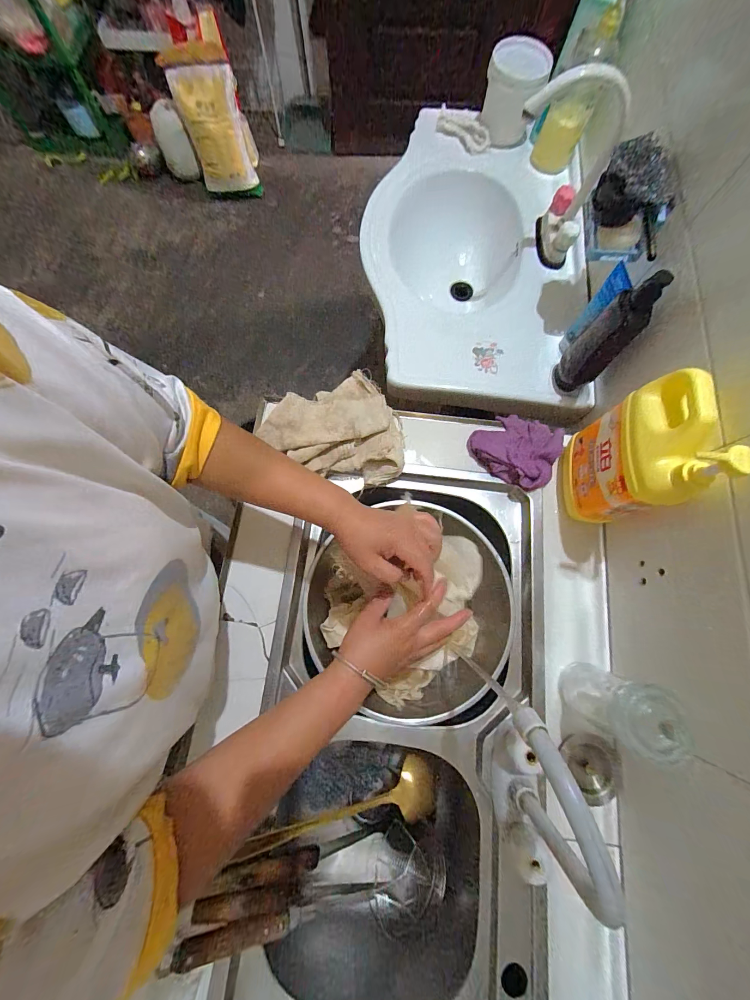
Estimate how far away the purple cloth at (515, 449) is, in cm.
57.3
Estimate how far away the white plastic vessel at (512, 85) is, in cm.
73.9
